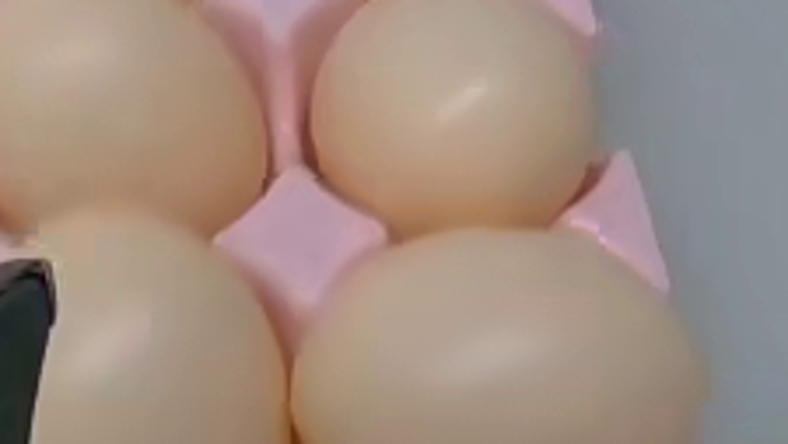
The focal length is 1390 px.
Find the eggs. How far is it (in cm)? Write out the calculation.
Location: (495, 389)
Edge pixels: (292, 395), (705, 395)
Span in pixels = 705 - 292 = 413 px
True span: about 4.8 cm
Depth = focal length * true span / span in pixels = 1390 * 4.8 / 413 = 16.2 cm
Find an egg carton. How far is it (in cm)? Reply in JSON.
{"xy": [295, 249], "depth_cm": 17.4}
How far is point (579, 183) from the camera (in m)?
0.185
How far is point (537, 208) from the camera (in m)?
0.180
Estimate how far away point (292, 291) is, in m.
0.171
